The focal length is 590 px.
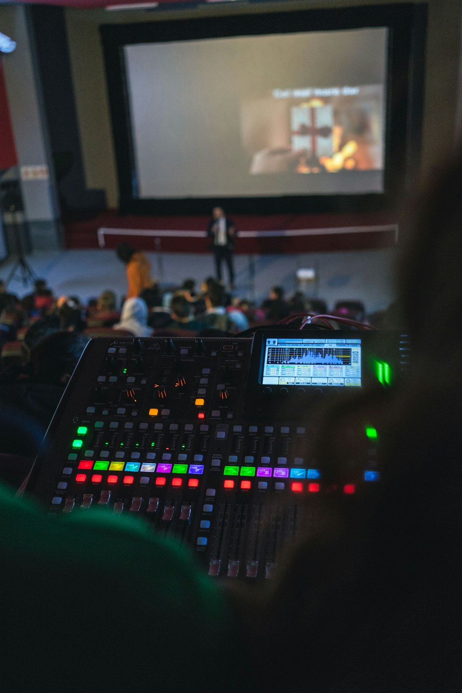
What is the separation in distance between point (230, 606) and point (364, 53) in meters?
11.5

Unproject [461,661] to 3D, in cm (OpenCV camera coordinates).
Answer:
(28, 39, 73)

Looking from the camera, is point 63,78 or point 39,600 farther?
point 63,78

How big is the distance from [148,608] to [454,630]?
1.43ft

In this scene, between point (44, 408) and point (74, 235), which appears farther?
point (74, 235)

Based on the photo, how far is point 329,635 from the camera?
743 mm

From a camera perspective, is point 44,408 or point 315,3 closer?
point 44,408

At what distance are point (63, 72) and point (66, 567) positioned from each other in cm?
1225

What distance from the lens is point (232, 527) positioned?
3.21ft

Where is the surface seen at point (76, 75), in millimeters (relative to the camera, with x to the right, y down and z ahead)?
(-2999, -5259, 11469)

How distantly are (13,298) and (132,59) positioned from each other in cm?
756

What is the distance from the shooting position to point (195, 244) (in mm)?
10461

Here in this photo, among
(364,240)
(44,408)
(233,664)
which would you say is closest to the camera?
(233,664)

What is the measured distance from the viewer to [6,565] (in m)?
0.49

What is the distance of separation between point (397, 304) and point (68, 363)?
5.69 feet

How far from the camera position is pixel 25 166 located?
10.6 m

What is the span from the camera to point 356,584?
748 millimetres

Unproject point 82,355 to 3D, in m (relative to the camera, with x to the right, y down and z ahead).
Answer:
(-0.32, 0.02, 1.28)

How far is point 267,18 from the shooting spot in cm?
1039

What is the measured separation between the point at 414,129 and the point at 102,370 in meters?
11.1

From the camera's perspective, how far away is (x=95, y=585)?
50cm

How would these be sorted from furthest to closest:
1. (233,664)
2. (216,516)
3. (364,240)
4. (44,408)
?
1. (364,240)
2. (44,408)
3. (216,516)
4. (233,664)

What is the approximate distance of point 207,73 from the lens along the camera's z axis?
11.2m
